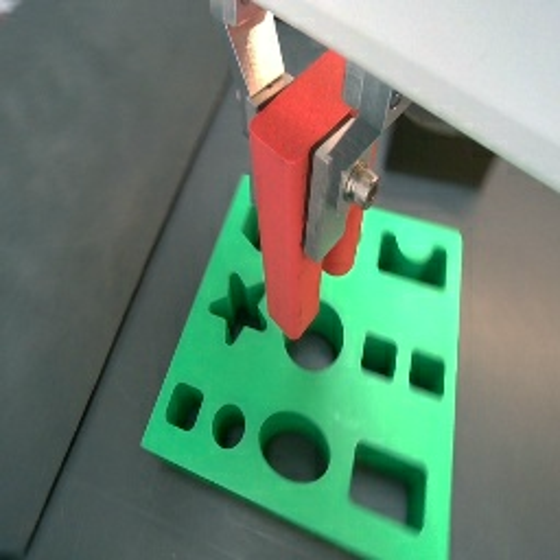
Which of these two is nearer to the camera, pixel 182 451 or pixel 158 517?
pixel 182 451

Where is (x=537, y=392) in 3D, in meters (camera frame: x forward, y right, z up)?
(0.316, 0.245, -0.077)

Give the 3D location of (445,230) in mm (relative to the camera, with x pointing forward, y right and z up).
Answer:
(334, 169, 38)

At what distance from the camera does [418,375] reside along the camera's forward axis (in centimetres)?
30.8

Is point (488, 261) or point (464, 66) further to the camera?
point (488, 261)

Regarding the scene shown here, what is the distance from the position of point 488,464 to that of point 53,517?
15.09 inches

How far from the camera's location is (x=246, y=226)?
1.185 feet

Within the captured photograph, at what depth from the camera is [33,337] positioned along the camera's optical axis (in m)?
0.309

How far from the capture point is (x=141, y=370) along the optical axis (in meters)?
0.350

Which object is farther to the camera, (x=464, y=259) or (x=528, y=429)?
(x=464, y=259)

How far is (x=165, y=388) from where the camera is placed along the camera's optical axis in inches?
11.38

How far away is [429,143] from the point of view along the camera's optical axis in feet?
1.299

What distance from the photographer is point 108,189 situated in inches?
14.77

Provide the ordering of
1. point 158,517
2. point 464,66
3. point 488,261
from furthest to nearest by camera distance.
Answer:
point 488,261
point 158,517
point 464,66

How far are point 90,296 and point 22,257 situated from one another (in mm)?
63

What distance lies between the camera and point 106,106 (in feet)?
1.268

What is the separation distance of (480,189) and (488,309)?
129 mm

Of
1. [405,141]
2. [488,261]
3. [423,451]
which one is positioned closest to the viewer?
[423,451]

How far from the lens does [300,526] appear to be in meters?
0.247

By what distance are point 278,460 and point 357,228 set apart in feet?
0.626

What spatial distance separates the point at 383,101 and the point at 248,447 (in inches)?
8.76

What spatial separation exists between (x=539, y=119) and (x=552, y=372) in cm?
35.3

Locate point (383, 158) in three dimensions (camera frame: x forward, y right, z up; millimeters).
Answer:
(447, 145, 122)
